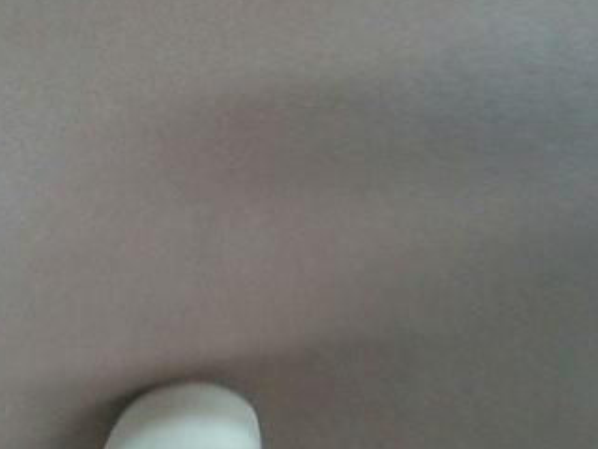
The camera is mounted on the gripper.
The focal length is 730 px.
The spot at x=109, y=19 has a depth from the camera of 19.7 cm.
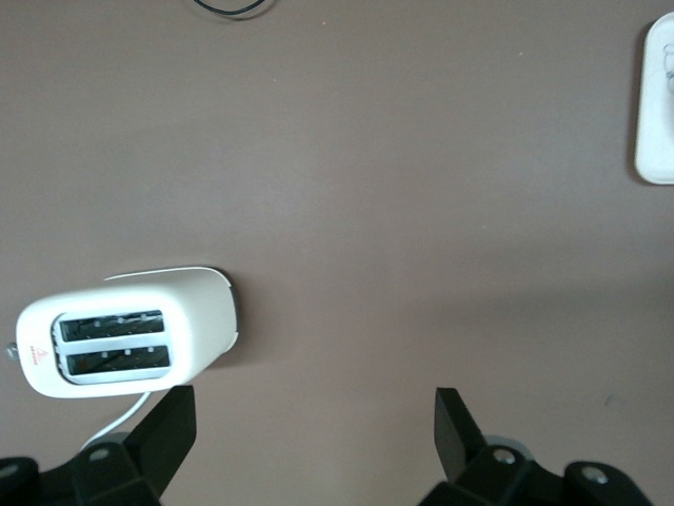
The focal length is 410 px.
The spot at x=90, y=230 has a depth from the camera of 63.0 cm.
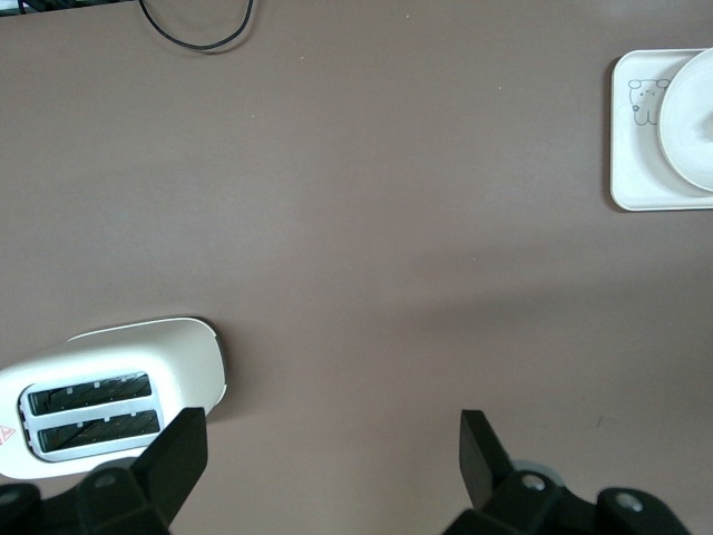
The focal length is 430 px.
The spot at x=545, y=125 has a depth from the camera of 60.9 cm.
